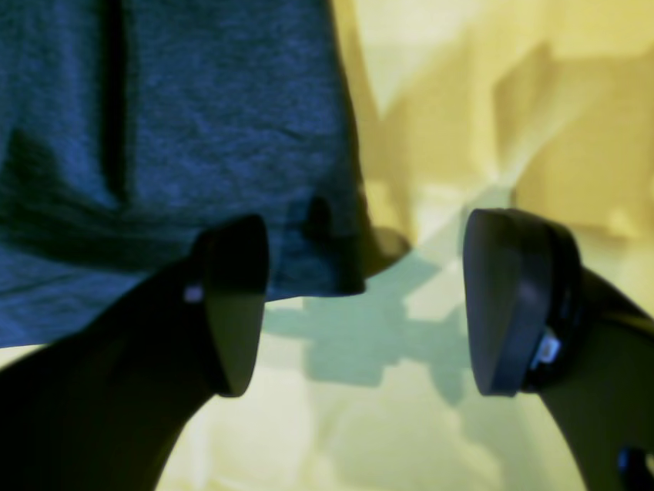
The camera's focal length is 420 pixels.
From the look of it, the point at (14, 307) is 19.1 cm from the camera.
From the look of it, the point at (340, 203) is 13.4 cm from the camera.
Between the point at (44, 122) and the point at (550, 65), the greater distance from the camera belongs to the point at (44, 122).
Relative to the camera, the point at (74, 156) sits at a depth of 15.4 cm.
The distance from the camera to the point at (24, 343) comes out to 19.6 cm.
Relative to the camera, the point at (429, 221) sits at a depth of 13.0 cm.
